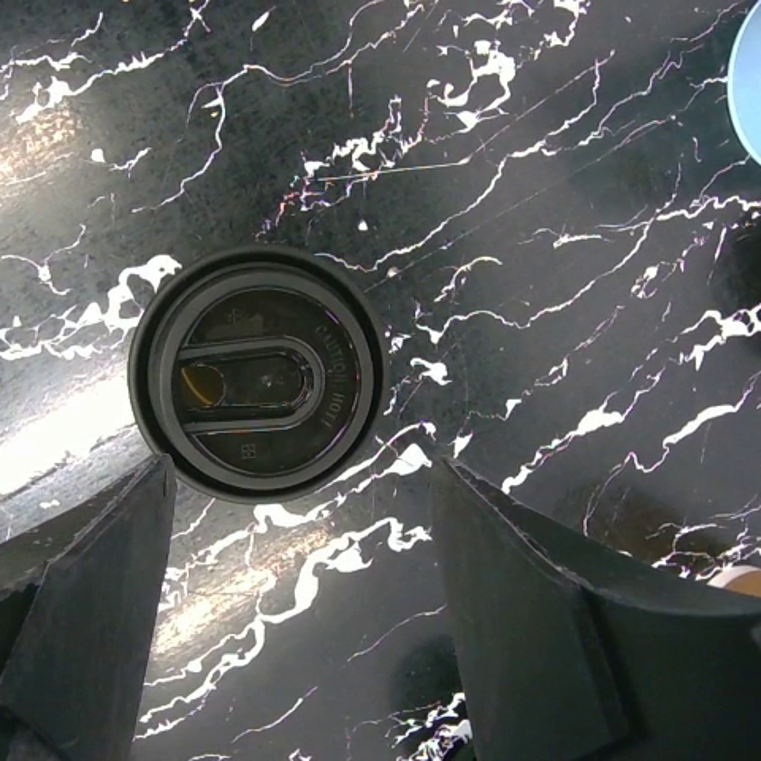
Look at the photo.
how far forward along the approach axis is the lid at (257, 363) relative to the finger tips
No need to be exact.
0.05 metres
